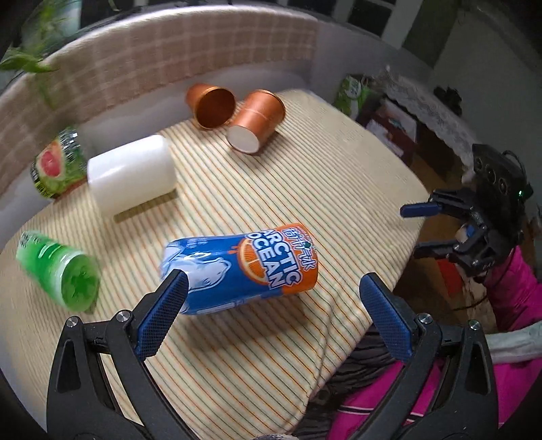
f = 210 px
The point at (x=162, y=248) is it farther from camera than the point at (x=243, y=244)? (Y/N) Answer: Y.
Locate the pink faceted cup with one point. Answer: Can't see any pink faceted cup.
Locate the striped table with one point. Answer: (x=304, y=190)
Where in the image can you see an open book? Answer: Open book not found.
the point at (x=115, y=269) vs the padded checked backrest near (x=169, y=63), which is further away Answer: The padded checked backrest near (x=169, y=63).
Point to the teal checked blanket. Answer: No teal checked blanket visible.
